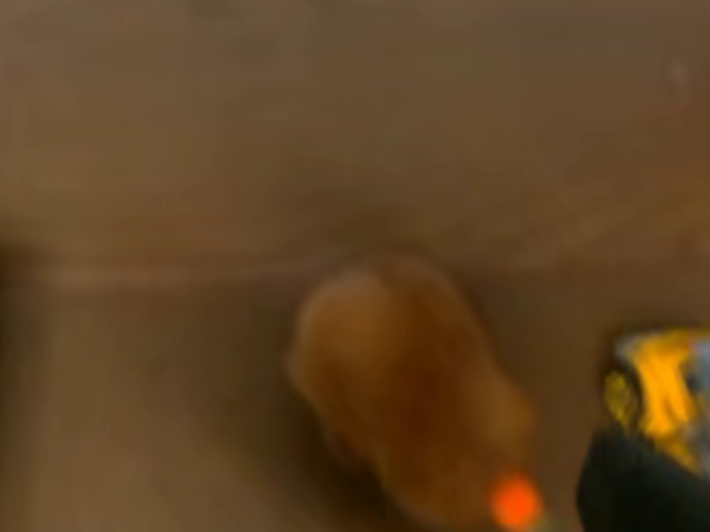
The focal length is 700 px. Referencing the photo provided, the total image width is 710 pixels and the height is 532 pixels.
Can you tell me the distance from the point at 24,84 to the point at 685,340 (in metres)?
0.424

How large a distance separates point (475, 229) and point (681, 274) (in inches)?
4.42

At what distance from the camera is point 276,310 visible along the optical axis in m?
0.377

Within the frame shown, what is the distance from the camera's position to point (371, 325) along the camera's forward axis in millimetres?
287

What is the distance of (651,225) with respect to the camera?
437mm

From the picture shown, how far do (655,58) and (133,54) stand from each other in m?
0.372

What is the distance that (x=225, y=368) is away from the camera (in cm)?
35.5

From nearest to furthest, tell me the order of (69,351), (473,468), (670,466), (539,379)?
(670,466)
(473,468)
(69,351)
(539,379)

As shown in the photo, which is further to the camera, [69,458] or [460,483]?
[69,458]

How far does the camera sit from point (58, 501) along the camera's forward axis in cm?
30.8

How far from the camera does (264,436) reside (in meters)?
0.339

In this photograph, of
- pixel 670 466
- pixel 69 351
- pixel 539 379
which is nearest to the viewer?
pixel 670 466

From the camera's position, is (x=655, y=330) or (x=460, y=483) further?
(x=655, y=330)

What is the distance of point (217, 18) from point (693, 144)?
33.6 centimetres

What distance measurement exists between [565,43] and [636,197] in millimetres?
142

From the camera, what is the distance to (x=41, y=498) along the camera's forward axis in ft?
1.010

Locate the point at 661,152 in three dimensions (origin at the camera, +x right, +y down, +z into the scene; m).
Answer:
(0.190, -0.073, 0.471)

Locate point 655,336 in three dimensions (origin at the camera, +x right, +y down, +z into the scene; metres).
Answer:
(0.141, 0.033, 0.363)

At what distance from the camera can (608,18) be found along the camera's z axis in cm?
54.5

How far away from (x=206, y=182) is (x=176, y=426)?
0.508 feet

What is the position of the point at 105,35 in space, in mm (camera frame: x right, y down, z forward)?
(-184, -172, 484)

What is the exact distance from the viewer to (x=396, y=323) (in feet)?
0.939

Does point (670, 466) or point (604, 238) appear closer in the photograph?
point (670, 466)
